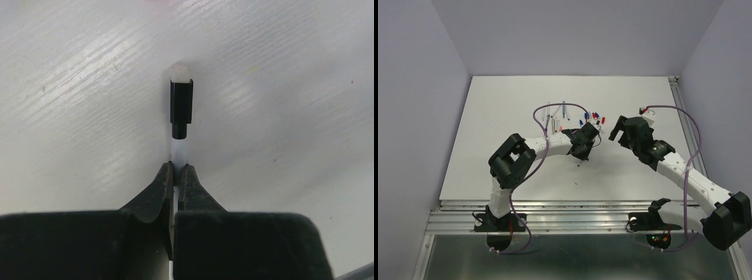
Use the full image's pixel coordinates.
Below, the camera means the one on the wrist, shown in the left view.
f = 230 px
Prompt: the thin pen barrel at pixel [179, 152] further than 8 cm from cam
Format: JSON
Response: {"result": true}

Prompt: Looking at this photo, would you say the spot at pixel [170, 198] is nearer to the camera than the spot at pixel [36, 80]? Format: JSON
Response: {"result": true}

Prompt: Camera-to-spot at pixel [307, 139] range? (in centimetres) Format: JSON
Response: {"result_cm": 15.3}

